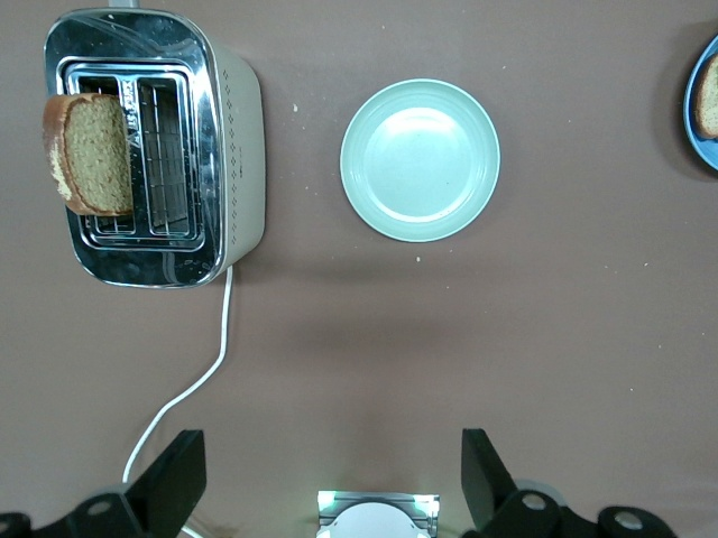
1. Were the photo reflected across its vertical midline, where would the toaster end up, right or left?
right
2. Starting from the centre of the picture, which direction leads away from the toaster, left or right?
right
